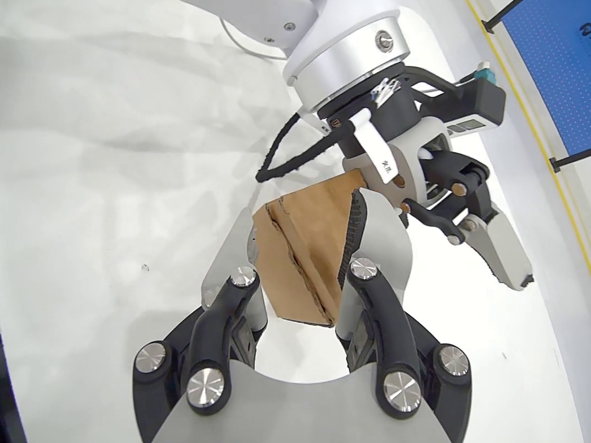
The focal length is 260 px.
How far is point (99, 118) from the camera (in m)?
0.196
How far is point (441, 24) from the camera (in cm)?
180.6
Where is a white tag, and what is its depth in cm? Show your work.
Location: (367, 136)
Opposite edges: (356, 113), (392, 178)
Size in the image = sqrt((392 - 356)**2 + (178 - 113)**2) = 74 px
Actual size ~ 3.6 cm
Distance from the camera = focal length * actual size / size in the image = 260 * 3.6 / 74 = 12.6 cm
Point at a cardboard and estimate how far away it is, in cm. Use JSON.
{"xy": [299, 287], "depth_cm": 16.1}
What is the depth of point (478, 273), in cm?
33.7
